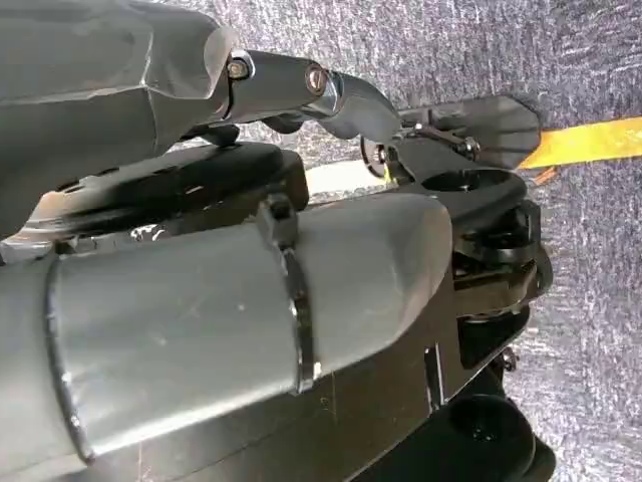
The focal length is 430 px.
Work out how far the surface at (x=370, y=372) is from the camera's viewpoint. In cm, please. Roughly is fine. 16
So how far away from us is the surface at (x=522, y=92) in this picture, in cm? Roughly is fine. 41
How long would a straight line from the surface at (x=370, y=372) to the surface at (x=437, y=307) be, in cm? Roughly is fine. 4
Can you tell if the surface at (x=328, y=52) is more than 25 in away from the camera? no
